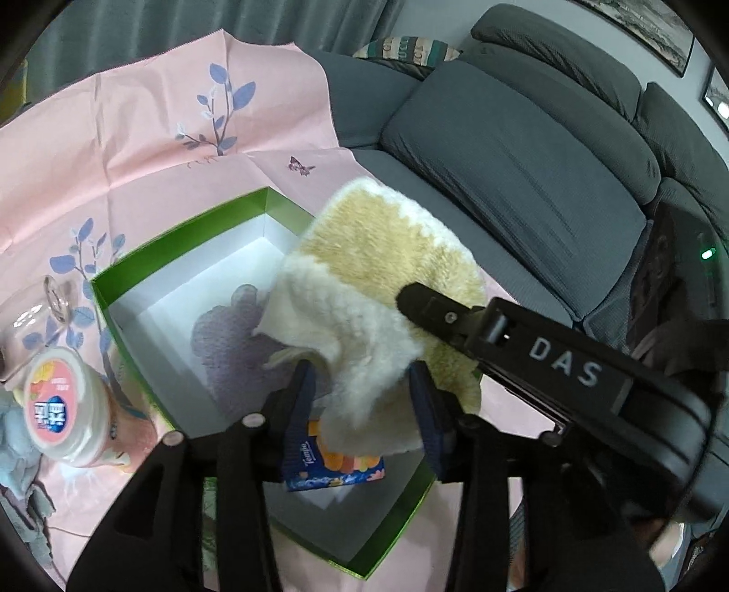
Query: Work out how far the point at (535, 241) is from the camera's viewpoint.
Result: About 19.2 in from the camera.
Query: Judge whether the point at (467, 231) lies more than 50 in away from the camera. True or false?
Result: False
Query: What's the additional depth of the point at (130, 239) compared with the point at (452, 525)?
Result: 2.6 in behind.
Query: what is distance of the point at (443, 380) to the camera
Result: Estimated at 4.5 in.
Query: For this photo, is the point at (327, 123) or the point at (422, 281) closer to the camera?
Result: The point at (422, 281), it seems.
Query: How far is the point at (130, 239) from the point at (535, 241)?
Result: Straight line: 26.7 in.
